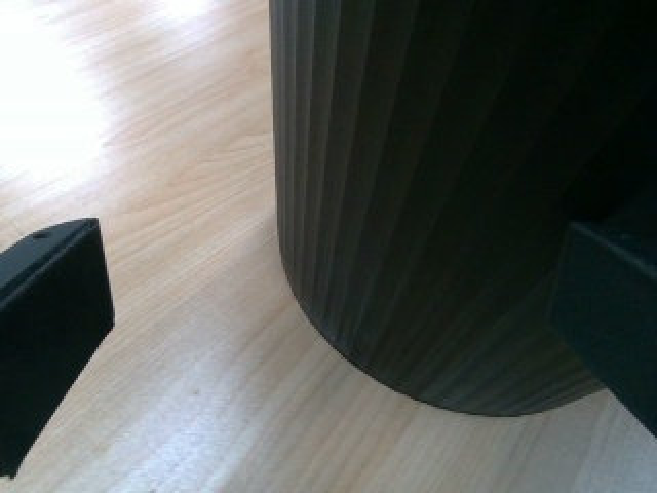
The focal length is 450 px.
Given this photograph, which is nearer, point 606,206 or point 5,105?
point 606,206

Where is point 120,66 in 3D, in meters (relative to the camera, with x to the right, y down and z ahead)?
(-0.154, -0.133, 0.320)

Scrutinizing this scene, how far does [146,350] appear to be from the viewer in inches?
7.81

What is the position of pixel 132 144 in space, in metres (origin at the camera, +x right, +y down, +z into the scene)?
(-0.124, -0.064, 0.274)

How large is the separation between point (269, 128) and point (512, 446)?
0.23m

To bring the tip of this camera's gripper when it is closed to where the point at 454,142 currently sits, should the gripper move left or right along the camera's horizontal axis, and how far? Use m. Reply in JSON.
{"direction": "right", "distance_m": 0.030}

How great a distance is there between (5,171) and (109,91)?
91 millimetres

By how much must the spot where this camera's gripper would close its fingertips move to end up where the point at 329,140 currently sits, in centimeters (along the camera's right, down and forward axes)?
(0.2, -2.3, 0.8)

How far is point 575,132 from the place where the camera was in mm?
89

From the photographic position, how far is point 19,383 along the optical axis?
0.196 ft

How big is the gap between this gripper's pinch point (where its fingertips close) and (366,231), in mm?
34

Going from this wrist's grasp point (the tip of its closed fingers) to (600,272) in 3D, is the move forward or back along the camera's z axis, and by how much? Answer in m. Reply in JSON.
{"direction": "back", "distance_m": 0.028}

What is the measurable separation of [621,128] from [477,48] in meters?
0.03

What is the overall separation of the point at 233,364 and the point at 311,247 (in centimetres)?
6.9

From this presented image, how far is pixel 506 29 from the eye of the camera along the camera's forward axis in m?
0.07

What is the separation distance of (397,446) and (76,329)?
5.99 inches

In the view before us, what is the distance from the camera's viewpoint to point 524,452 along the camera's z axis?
0.633 ft

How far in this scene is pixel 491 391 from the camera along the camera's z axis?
17.7 centimetres

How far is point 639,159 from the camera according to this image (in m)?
0.09

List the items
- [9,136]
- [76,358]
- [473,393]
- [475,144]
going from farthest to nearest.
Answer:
[9,136]
[473,393]
[475,144]
[76,358]

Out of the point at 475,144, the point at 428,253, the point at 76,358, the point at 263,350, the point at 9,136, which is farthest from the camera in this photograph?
the point at 9,136

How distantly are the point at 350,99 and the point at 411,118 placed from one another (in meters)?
0.01

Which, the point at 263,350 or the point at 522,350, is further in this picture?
the point at 263,350

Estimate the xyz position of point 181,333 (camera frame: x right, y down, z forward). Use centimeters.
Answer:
(-6.9, 4.1, 20.5)

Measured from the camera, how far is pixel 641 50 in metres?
0.08

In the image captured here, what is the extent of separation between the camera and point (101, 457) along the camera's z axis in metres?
0.17

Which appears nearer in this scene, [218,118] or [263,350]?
[263,350]
